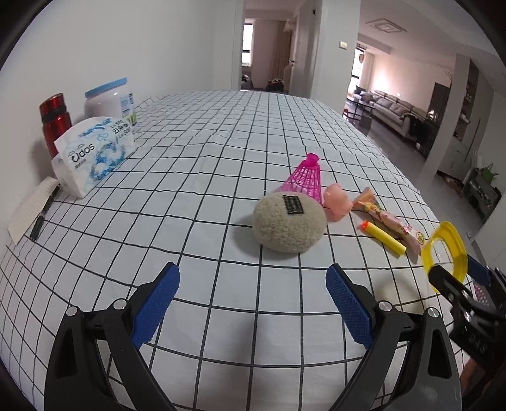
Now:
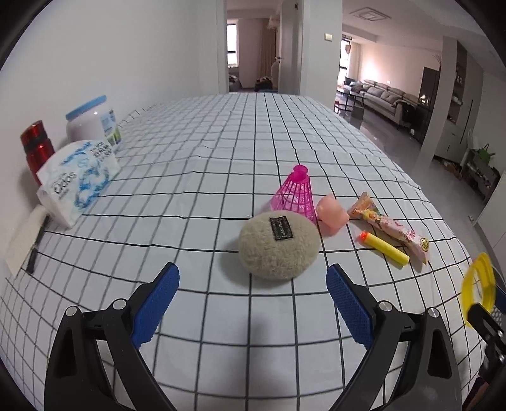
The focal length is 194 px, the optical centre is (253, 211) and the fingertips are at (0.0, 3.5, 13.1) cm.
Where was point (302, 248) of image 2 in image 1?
[311, 224]
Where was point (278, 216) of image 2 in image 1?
[290, 195]
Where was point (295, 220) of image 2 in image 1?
[305, 200]
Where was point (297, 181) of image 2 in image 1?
[309, 167]
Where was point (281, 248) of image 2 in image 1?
[292, 221]
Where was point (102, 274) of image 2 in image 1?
[113, 240]
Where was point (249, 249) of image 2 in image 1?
[264, 220]
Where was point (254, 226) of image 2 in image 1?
[269, 201]
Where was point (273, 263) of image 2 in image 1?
[284, 234]
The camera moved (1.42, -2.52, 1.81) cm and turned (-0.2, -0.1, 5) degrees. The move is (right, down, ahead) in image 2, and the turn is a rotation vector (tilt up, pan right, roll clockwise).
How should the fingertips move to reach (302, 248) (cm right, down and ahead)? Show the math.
Match in image 1: (311, 224)
Lens distortion: small
With the camera's turn undone = (311, 224) rotated by (0.2, 0.1, -5) degrees = (312, 218)
Parallax in y = 218 - 248 = -30 px
Pixels from centre = 218 - 211 = 7 px
Depth = (focal length · move down - pixels from centre · move ahead) / parallax = (194 · (-2.52) - 7 · 1.81) / (-30) = (-488.88 - 12.67) / (-30) = -501.55 / (-30) = 16.7 cm
Right of the camera = (x - centre x) · depth / focal length = (302 - 253) · 16.7 / 194 = 4.2 cm
Down from the camera = (y - centre y) · depth / focal length = (248 - 211) · 16.7 / 194 = 3.2 cm
From the fingertips = (right, down, depth) - fingertips = (4.2, 3.2, 16.7) - (0.0, 3.5, 13.1) = (4.2, -0.3, 3.6) cm
Would the fingertips close on that exact spot? no
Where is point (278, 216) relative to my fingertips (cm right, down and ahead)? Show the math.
Match in image 1: (290, 195)
Lens distortion: small
With the camera's turn undone = (290, 195) rotated by (0.2, 0.1, -5) degrees = (289, 191)
Parallax in y = 191 - 216 = -25 px
Pixels from centre = 191 - 211 = -20 px
Depth = (focal length · move down - pixels from centre · move ahead) / parallax = (194 · (-2.52) - (-20) · 1.81) / (-25) = (-488.88 - (-36.2)) / (-25) = -452.68 / (-25) = 18.1 cm
Right of the camera = (x - centre x) · depth / focal length = (278 - 253) · 18.1 / 194 = 2.3 cm
Down from the camera = (y - centre y) · depth / focal length = (216 - 211) · 18.1 / 194 = 0.5 cm
From the fingertips = (right, down, depth) - fingertips = (2.3, 0.5, 18.1) - (0.0, 3.5, 13.1) = (2.3, -3.0, 5.0) cm
Would the fingertips close on that exact spot? no
